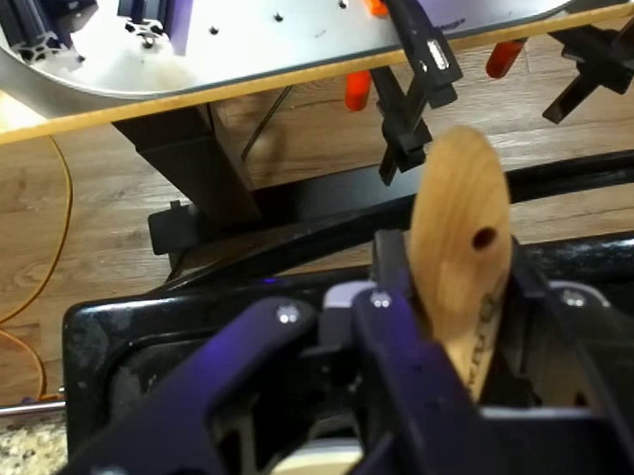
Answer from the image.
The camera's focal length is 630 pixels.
Is the surface at (510,33) further back in the scene than the surface at (543,137)? Yes or no? Answer: No
Is the surface at (35,326) further back in the scene than the surface at (469,271)? Yes or no? Answer: Yes
Is the surface at (141,325) further back in the scene than the surface at (9,341)? Yes or no? Answer: No
Looking at this photo, what's the depth of the surface at (90,219)? Answer in a sentence. Answer: It's roughly 1.26 metres from the lens.
